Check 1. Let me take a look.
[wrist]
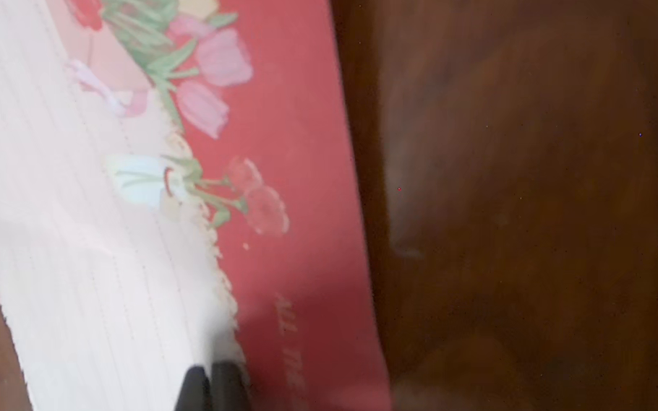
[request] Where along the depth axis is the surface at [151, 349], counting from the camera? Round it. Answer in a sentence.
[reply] The depth is 0.11m.
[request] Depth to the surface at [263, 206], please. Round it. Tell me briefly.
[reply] Roughly 0.08m from the viewpoint.
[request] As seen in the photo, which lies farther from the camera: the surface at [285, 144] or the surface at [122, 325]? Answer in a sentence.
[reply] The surface at [122, 325] is the more distant one.
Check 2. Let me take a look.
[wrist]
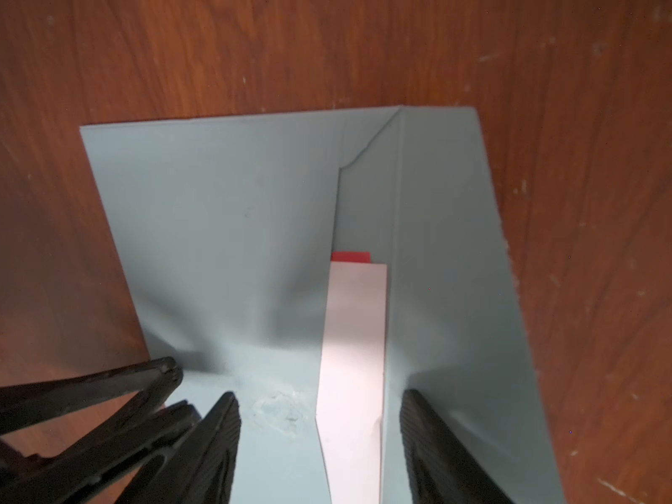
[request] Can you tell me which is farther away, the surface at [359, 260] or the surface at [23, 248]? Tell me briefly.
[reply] The surface at [23, 248].
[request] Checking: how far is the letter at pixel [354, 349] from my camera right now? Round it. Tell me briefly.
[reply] Around 0.11m.
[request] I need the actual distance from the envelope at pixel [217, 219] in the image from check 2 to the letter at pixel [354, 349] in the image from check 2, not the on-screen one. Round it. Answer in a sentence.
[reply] I'd say 0.07m.
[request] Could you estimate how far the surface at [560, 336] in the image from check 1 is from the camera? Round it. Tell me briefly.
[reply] Roughly 0.07m.
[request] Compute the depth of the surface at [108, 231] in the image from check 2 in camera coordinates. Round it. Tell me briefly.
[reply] Depth: 0.11m.
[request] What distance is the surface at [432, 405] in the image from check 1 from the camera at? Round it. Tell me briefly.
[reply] Around 0.08m.
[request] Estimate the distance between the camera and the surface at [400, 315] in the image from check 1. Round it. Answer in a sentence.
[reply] The surface at [400, 315] in the image from check 1 sits about 0.08m away.
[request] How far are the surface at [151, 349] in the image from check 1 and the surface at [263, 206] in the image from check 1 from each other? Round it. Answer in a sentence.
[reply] It's about 0.05m.
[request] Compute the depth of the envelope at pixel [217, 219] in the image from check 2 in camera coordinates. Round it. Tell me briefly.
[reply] Roughly 0.10m.
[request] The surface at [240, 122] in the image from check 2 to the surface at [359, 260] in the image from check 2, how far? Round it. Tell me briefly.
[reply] Just about 0.05m.
